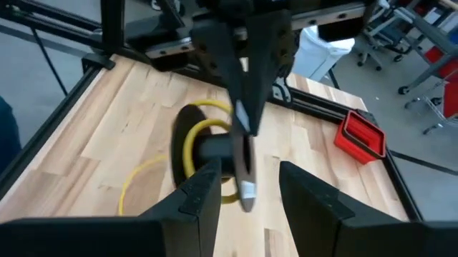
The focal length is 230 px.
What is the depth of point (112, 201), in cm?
33.1
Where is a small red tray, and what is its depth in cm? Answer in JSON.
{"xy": [360, 141], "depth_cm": 54.9}
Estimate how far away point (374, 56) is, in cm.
328.3
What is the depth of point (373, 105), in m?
2.545
